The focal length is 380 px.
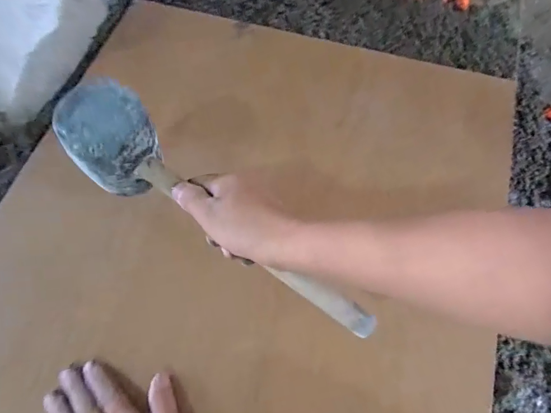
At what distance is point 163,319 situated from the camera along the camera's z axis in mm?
417

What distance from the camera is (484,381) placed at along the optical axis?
1.264ft

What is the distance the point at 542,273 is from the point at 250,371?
0.927 ft

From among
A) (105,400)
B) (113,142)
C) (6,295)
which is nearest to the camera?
(113,142)

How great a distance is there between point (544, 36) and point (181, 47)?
23.90 inches

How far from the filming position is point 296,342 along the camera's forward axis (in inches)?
15.98

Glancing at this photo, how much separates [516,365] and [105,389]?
1.451 feet

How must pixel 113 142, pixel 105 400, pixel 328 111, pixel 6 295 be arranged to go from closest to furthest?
pixel 113 142 < pixel 105 400 < pixel 6 295 < pixel 328 111

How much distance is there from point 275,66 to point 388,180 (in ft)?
0.729

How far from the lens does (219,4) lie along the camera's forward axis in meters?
0.613

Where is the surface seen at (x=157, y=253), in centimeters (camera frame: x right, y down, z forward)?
(-13.7, 5.4, 43.8)

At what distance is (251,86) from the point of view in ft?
1.703

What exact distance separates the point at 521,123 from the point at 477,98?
83 mm

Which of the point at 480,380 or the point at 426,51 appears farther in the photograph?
the point at 426,51

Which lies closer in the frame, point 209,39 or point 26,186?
point 26,186

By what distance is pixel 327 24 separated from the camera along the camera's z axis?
1.964ft

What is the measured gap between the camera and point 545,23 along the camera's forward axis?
2.168ft

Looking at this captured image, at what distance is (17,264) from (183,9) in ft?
1.427

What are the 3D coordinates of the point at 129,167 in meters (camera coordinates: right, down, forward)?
(-0.135, -0.036, 0.349)

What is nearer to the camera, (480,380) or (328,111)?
(480,380)

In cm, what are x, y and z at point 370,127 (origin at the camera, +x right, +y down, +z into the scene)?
(12.7, -10.6, 51.1)

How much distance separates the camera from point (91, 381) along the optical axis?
378 millimetres

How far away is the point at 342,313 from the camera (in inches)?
13.49
